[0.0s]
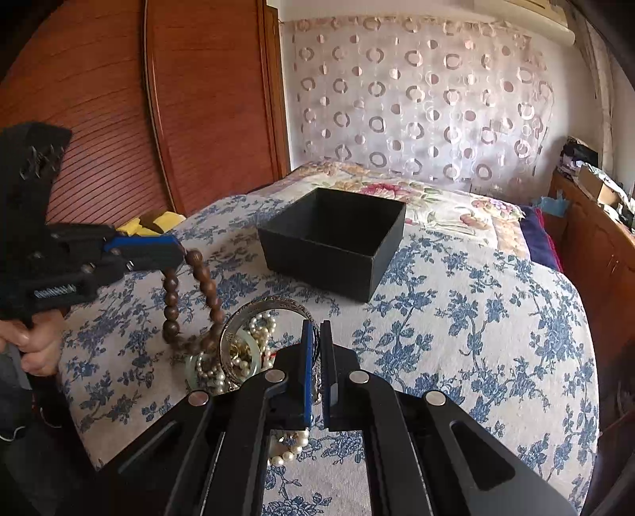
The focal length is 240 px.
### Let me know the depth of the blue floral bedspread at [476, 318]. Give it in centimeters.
20.3 cm

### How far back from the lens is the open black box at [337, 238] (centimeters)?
34.1 cm

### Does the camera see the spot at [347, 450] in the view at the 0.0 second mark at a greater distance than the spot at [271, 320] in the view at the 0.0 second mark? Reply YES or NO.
NO

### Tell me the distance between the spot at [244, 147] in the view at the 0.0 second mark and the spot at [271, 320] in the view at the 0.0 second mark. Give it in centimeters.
117.7 cm

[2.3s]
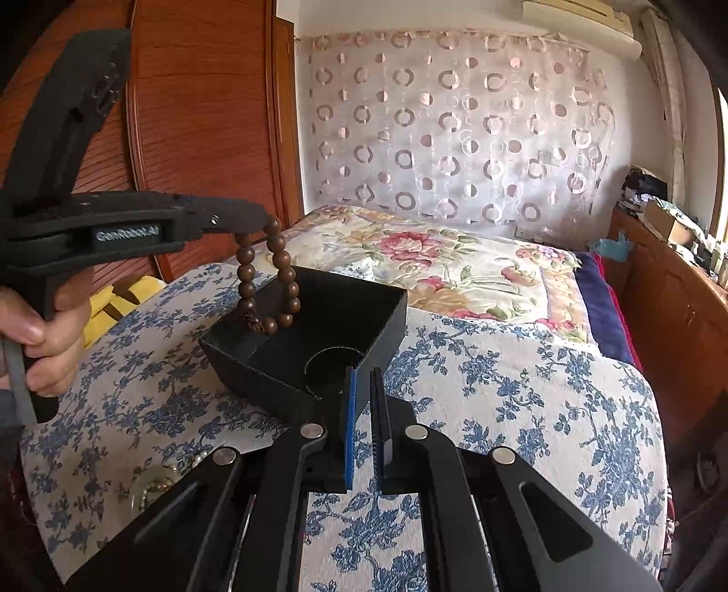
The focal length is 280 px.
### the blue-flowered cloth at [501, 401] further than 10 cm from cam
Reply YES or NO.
YES

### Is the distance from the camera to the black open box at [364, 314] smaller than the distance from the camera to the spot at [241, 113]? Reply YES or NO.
YES

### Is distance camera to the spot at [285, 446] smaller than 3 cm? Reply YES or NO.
NO

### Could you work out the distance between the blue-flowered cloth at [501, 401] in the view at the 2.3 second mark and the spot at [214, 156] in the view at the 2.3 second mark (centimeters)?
116.9 cm

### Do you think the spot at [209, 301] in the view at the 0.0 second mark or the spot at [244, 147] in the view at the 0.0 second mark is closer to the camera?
the spot at [209, 301] in the view at the 0.0 second mark

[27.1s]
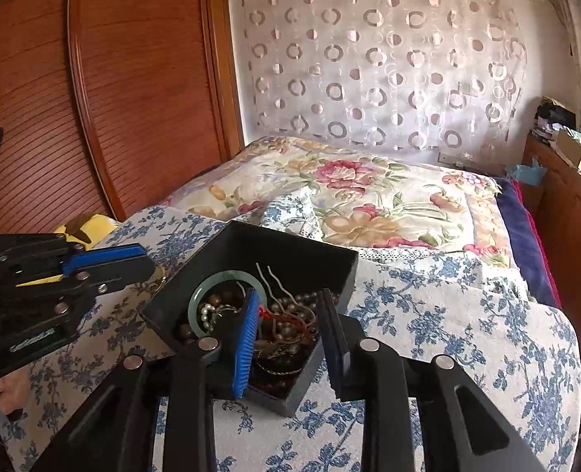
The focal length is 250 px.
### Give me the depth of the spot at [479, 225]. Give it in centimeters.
72.6 cm

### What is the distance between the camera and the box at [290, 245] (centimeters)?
21.8 cm

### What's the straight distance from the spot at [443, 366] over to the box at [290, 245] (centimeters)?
16.7 cm

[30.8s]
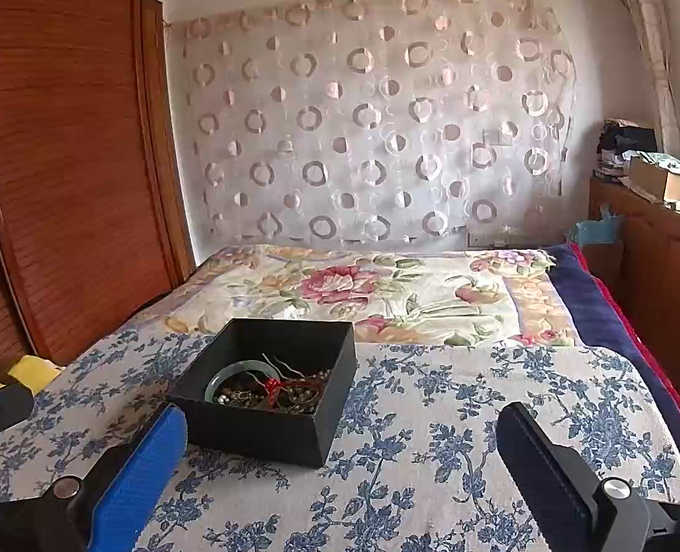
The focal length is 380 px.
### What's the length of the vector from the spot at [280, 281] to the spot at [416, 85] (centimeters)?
132.1 cm

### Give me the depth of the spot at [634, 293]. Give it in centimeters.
139.5 cm

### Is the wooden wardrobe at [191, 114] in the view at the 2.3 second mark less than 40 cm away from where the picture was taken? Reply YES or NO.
NO

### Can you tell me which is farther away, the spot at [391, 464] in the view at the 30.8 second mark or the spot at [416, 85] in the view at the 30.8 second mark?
the spot at [416, 85] in the view at the 30.8 second mark

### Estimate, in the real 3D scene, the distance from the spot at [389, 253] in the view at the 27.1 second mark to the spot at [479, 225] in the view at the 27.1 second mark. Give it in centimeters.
44.4 cm

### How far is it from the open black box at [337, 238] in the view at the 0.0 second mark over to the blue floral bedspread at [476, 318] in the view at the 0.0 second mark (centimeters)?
21.0 cm

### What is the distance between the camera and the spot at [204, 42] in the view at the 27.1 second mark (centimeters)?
91.0 cm

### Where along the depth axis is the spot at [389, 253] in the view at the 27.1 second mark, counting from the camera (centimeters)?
62.9 cm

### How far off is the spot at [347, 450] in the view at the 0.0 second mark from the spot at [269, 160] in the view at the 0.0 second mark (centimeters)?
144.5 cm

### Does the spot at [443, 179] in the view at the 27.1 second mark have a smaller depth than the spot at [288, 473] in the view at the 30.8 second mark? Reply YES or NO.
NO

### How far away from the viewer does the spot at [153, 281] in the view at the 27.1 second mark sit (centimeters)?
26.2 cm

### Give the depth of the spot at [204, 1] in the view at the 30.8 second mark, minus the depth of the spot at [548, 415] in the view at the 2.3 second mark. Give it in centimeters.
166.9 cm

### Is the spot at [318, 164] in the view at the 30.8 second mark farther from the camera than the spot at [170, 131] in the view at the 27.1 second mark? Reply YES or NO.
YES

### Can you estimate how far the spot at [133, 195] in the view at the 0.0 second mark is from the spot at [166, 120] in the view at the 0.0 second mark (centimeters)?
31.6 cm

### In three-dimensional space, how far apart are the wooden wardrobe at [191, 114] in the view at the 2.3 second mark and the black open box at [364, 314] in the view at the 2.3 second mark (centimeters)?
102.9 cm

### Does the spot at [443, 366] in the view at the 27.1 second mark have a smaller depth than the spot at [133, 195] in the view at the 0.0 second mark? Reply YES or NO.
YES

